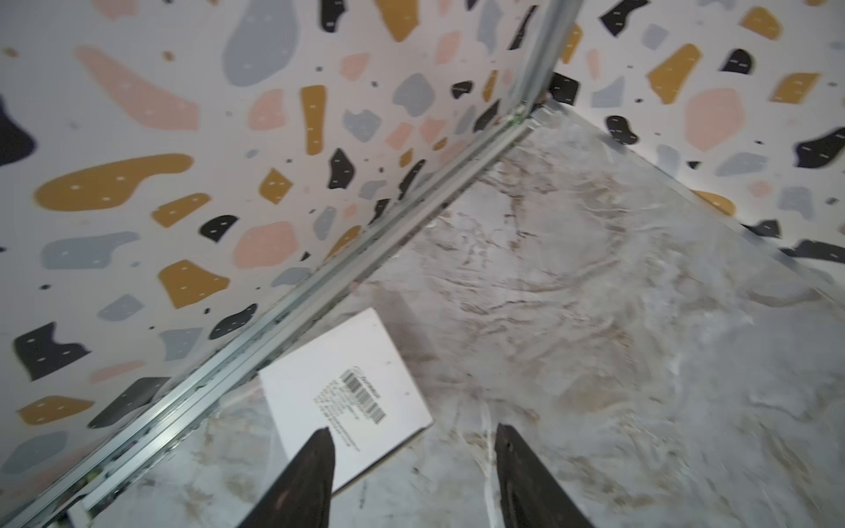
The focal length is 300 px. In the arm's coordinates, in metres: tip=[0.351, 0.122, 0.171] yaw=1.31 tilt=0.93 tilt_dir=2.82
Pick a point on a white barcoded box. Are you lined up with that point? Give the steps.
White barcoded box: pixel (347, 393)
Going straight down, the gripper lands at: (405, 437)
Gap right in the image ≈ -0.040 m
Gap up in the image ≈ 0.026 m
Image right, in the arm's axes = (cos(yaw), sin(yaw)) = (cos(1.31), sin(1.31)) = (0.258, 0.966)
Image up, in the arm's axes = (-sin(yaw), cos(yaw)) = (-0.966, 0.258)
Move = gap right × image right + gap up × image up = -0.040 × (0.258, 0.966) + 0.026 × (-0.966, 0.258) = (-0.035, -0.032) m
New position = tip + move = (0.351, 0.122) + (-0.035, -0.032) = (0.316, 0.090) m
Length of the move = √((-0.035)² + (-0.032)²) = 0.047 m
Lined up (within 0.02 m)? 0.047 ≥ 0.02, so no
